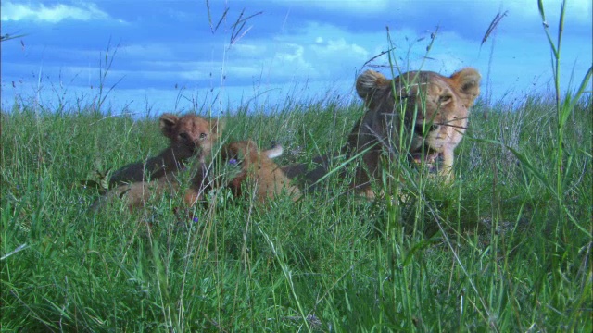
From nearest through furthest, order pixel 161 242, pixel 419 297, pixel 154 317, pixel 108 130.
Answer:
1. pixel 419 297
2. pixel 154 317
3. pixel 161 242
4. pixel 108 130

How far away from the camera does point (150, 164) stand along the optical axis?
19.3ft

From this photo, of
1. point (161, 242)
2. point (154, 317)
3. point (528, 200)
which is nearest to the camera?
point (154, 317)

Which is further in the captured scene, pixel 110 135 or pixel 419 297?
pixel 110 135

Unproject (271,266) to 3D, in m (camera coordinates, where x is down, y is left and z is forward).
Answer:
(0.49, 0.12, 3.35)

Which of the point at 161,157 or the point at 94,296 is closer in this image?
the point at 94,296

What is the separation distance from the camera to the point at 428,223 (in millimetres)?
4434

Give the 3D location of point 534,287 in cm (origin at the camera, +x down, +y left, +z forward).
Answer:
(40, -78, 227)

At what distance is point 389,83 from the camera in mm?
5168

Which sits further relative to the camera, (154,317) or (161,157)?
(161,157)

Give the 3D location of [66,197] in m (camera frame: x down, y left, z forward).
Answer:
(0.19, 1.41, 4.24)

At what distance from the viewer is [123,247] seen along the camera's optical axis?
294 cm

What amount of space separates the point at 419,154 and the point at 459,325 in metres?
2.58

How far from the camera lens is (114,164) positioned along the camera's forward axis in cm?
589

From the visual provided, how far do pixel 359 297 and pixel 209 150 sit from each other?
3403mm

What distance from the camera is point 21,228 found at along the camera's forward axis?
3.40 metres

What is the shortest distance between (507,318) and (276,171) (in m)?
3.07

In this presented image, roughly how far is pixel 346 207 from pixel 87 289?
168 cm

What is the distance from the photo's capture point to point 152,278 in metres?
2.50

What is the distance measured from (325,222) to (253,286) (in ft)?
2.86

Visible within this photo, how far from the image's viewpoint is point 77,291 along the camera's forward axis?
8.82 ft

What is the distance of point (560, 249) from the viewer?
3.19m

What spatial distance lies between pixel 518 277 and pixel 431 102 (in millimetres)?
1630
